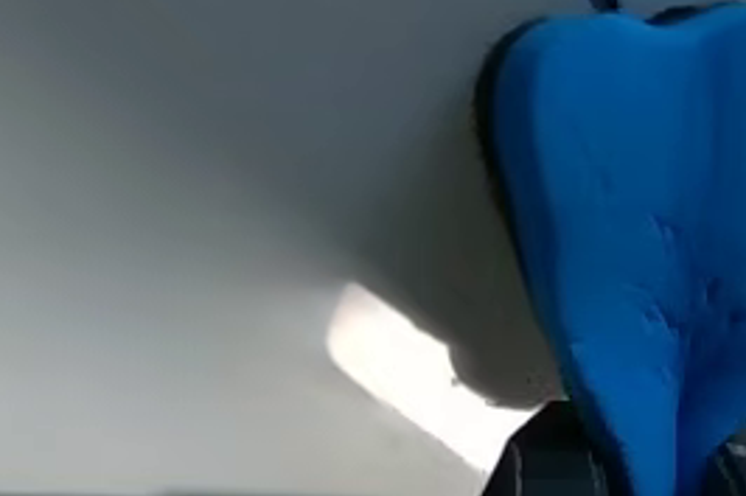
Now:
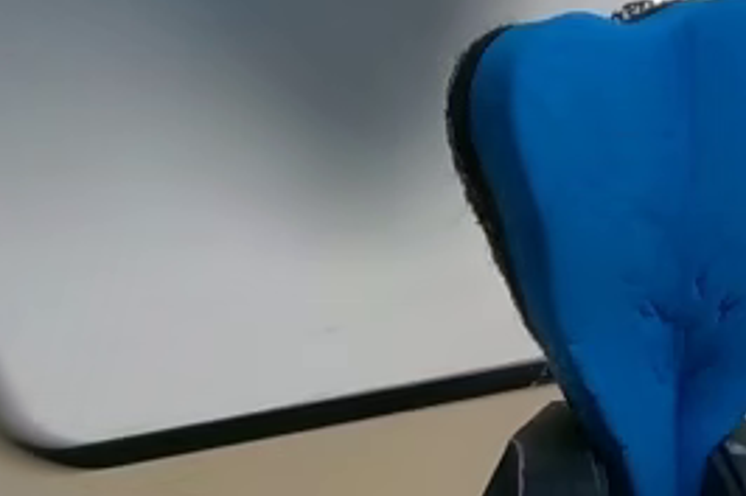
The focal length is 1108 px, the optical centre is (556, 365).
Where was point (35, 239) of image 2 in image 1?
out of view
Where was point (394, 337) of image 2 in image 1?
out of view
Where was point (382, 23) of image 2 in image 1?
out of view
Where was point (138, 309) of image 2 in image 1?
out of view
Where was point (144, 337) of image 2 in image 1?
out of view
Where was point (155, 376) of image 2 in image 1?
out of view
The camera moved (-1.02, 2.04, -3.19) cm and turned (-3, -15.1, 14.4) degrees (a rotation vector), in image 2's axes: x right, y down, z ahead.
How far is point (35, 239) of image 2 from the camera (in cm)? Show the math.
Same point in image 1: out of view, so can't triangulate
Estimated depth ≈ 14.4 cm
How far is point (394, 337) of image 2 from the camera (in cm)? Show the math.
Same point in image 1: out of view, so can't triangulate
Estimated depth ≈ 16.2 cm
